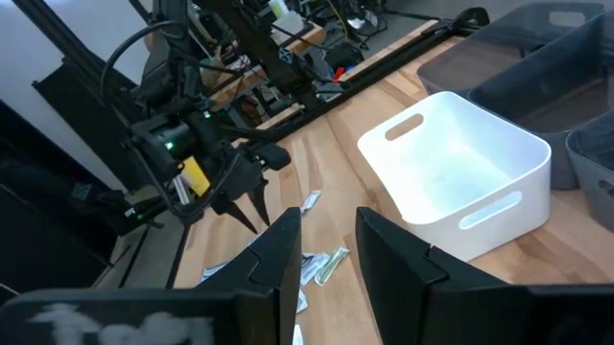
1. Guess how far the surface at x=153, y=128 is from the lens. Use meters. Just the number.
0.38
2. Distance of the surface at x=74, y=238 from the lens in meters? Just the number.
2.68
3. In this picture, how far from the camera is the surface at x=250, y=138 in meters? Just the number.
0.79
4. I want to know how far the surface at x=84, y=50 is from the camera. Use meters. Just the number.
0.65
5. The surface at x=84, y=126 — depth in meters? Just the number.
3.43
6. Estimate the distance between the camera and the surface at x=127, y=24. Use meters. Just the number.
3.19
